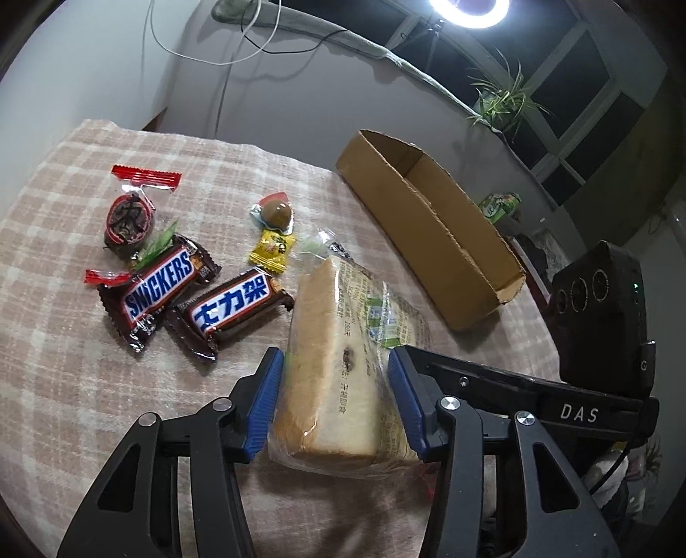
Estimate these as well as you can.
Query: What depth would a depth sensor at the camera report for the spot at (357, 367)?
Result: Looks like 11.4 centimeters.
Query: What's the distance to the spot at (133, 289) from the camera position?
Result: It's 10.8 centimeters away.
Query: Looking at this photo, is the spot at (298, 391) or the spot at (137, 147) farther from where the picture was taken?
Result: The spot at (137, 147), it's more distant.
Query: What is the depth separation between the spot at (356, 366) and the spot at (514, 176), the farther of the two?
Result: Something like 67.6 centimeters.
Query: What's the z-distance of the spot at (154, 377) from the camera?
Result: About 10.8 centimeters from the camera.
Query: What distance separates the spot at (298, 391) from the spot at (514, 176)?
Result: About 108.3 centimeters.
